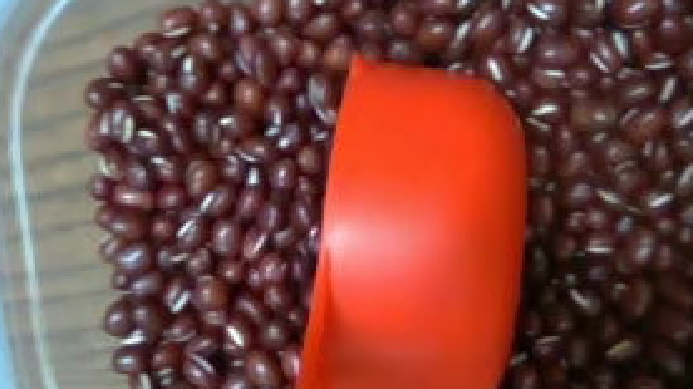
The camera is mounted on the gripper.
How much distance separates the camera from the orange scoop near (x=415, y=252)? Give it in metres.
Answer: 0.113 m
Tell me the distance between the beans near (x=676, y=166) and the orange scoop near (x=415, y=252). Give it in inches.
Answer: 2.4 in
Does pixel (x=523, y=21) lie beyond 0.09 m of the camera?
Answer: yes
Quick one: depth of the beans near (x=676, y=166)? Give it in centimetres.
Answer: 14.8 cm
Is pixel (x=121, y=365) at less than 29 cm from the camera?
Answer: yes
